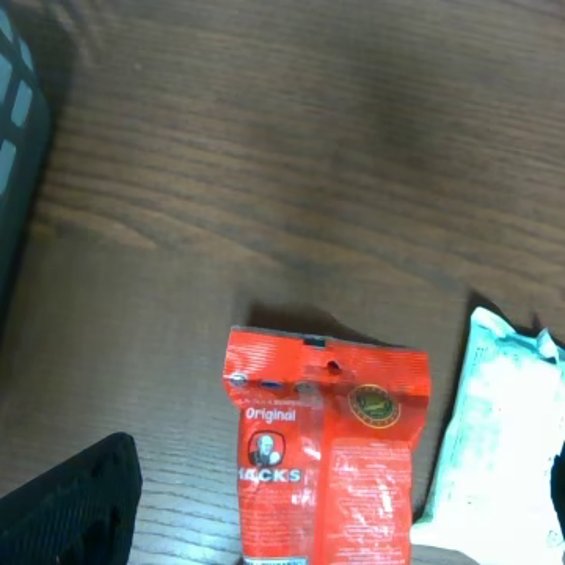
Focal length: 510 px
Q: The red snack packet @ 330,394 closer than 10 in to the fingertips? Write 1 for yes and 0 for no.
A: 1
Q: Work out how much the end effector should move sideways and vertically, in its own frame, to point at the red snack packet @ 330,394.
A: left by 0.2 in; down by 3.7 in
